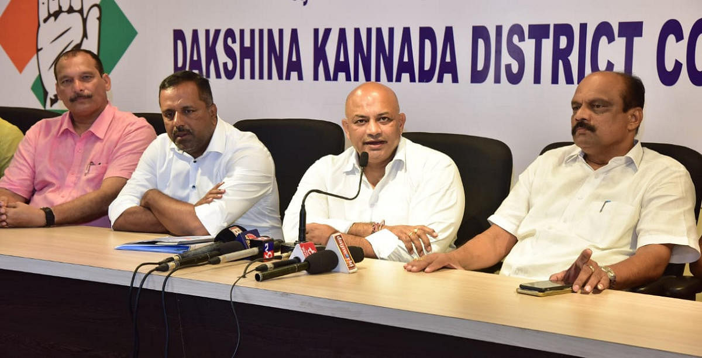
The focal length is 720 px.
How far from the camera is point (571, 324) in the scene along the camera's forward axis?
1510 millimetres

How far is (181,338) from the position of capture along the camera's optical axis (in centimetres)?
197

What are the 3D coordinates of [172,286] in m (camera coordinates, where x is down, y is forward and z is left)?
(0.29, 1.93, 0.48)

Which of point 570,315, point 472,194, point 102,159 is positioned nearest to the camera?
point 570,315

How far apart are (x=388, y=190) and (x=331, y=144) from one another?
41 cm

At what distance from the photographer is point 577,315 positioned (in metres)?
1.59

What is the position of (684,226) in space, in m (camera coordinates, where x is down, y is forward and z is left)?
(0.15, 2.30, -1.06)

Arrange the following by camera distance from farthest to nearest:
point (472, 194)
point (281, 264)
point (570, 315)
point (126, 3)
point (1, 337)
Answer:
point (126, 3) → point (472, 194) → point (1, 337) → point (281, 264) → point (570, 315)

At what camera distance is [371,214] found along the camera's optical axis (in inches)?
114

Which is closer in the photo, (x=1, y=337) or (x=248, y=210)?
(x=1, y=337)

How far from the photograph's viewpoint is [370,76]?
3.57m

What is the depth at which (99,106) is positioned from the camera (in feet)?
11.7

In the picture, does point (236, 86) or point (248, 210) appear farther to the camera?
point (236, 86)

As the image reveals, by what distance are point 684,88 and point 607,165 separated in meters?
0.65

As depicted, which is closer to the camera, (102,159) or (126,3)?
(102,159)

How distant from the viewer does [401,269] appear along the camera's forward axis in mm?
2088

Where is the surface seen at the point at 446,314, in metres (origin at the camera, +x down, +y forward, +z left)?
(0.30, 1.58, -0.21)

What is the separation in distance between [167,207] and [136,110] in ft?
5.52

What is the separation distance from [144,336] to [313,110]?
1.95 m

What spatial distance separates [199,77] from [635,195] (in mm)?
1811

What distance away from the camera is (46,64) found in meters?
4.68

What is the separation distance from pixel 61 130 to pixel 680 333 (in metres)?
3.00

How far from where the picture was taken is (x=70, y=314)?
7.07 ft
